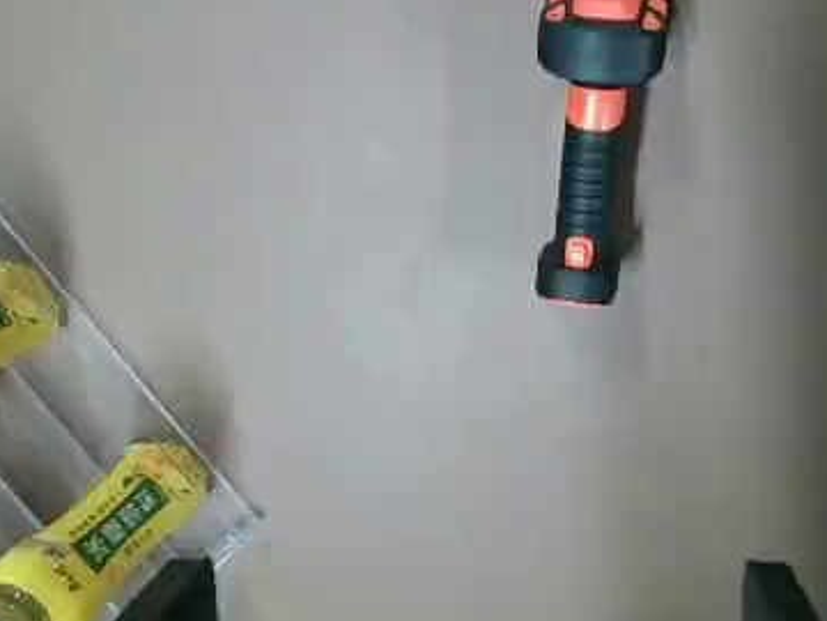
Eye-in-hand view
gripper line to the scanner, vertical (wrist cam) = up 8.9 cm
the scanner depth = 48.7 cm
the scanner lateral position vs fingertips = right 3.3 cm
